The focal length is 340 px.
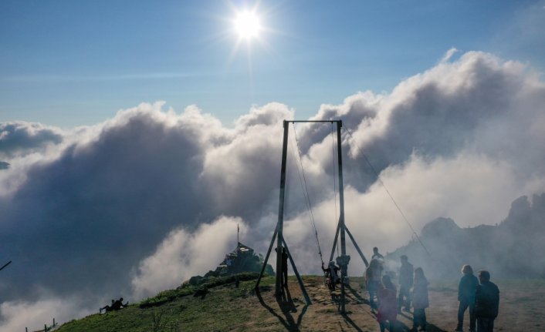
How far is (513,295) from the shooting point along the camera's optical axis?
542 inches

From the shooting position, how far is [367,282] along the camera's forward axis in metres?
14.3

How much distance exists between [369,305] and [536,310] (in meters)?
6.09

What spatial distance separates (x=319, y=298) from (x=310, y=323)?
376 cm

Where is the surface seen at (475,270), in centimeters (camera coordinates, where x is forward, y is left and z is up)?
(6762, -4092, -2112)

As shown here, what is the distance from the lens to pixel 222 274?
128 ft

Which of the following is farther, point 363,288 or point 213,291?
point 213,291

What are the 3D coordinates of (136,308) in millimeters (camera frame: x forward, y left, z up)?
(23625, 9576, -10037)

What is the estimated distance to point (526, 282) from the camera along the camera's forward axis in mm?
15602

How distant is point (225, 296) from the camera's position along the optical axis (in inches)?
828

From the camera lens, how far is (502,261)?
74.7m

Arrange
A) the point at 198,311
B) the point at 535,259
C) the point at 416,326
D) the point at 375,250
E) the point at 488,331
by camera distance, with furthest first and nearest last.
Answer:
the point at 535,259, the point at 198,311, the point at 375,250, the point at 416,326, the point at 488,331

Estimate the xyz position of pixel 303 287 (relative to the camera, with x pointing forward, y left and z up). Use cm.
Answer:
(1811, -168, -657)

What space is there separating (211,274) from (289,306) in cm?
2602

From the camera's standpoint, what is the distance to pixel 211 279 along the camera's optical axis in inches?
1151

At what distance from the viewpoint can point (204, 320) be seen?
17047 millimetres

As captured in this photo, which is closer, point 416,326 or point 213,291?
point 416,326

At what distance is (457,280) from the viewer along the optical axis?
60.8ft

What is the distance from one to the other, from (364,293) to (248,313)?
19.6ft

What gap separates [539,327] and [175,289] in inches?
979

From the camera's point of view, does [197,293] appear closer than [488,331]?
No

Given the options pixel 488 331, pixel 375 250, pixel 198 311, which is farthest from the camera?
pixel 198 311

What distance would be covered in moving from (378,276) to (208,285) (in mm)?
14844
